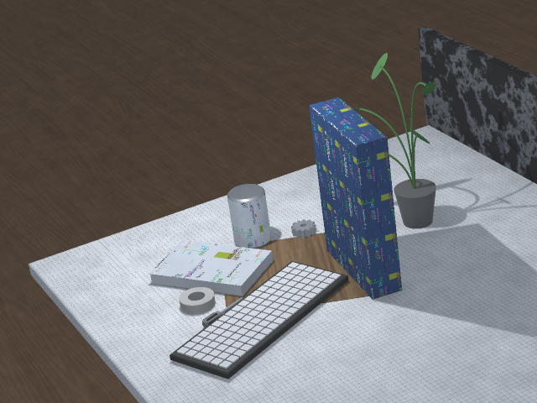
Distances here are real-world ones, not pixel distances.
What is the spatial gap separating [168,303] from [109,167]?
2.097m

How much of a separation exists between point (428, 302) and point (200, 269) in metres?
0.448

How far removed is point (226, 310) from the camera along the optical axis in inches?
102.44

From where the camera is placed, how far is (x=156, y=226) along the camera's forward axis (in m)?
2.956

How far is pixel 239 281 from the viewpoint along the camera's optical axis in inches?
104.75

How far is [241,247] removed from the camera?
2.779 m

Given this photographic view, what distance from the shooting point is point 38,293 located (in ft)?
13.196

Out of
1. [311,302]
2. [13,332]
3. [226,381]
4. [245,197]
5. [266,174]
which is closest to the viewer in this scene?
[226,381]

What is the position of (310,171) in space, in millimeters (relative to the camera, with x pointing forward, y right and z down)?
(3095, 89, -64)

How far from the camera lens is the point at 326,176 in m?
2.647

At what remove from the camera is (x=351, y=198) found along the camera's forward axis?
100.36 inches

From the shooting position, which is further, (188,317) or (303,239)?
(303,239)

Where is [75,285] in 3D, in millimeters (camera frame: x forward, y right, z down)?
(2774, -371, 163)

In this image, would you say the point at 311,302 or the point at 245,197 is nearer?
the point at 311,302

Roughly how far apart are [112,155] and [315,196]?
1.923 meters

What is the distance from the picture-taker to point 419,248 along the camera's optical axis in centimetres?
273.7

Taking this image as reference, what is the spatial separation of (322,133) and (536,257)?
1.506ft
